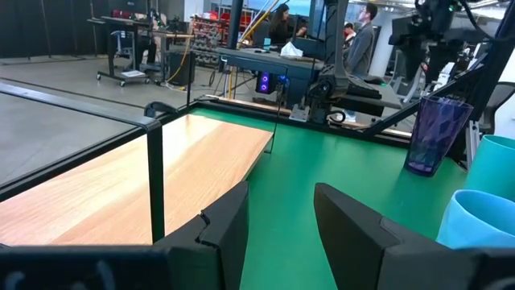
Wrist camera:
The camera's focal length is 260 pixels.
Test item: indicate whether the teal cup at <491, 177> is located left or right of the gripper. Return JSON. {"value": "right"}
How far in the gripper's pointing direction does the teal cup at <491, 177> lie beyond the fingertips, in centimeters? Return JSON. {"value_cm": 23.7}
